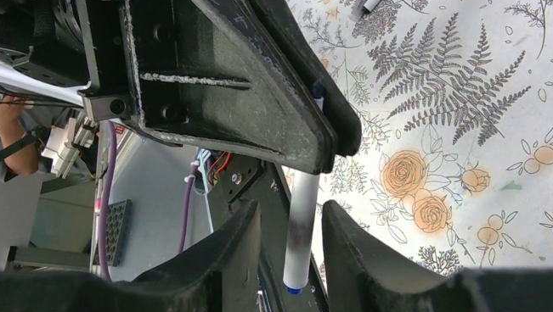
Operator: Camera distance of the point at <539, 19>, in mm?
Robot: 244
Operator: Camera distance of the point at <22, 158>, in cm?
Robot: 151.8
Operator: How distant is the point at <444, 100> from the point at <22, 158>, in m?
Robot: 1.695
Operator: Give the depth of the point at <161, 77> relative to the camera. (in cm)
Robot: 13.8
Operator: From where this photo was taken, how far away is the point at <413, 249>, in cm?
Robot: 26.5
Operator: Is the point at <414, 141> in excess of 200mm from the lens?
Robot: Yes.
